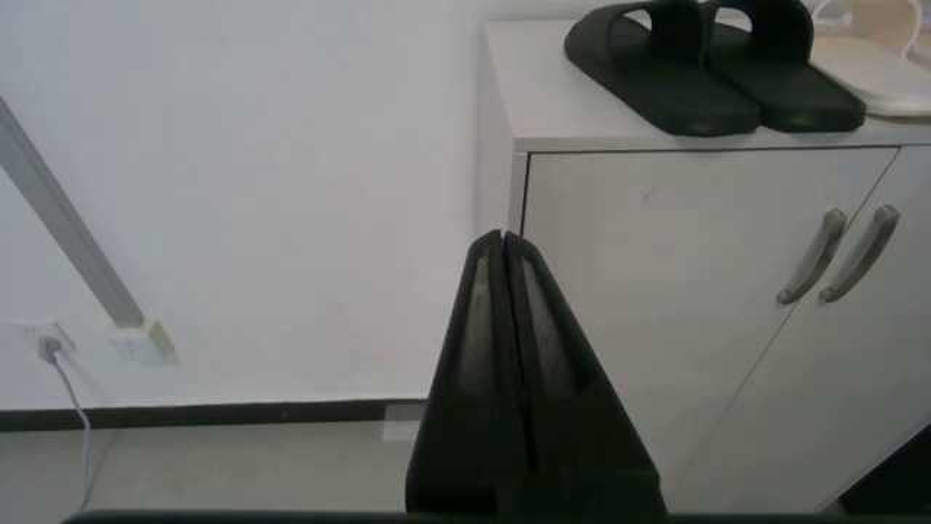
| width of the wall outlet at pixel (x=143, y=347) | 7 cm |
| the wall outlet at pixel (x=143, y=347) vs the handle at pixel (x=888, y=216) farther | The wall outlet |
